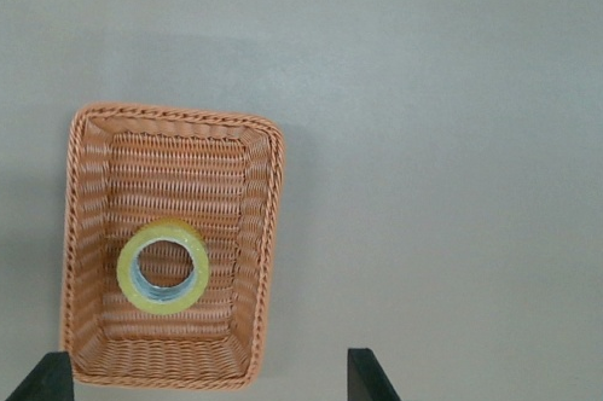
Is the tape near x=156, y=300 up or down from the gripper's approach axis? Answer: Down
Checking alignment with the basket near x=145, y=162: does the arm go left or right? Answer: Left
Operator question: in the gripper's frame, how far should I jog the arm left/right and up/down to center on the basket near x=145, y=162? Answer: Left 10.5 centimetres, then up 4.2 centimetres
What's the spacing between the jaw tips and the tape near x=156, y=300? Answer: 42.9 centimetres
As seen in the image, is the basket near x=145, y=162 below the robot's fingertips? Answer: No
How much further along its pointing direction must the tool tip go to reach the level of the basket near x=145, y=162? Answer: 43.2 centimetres
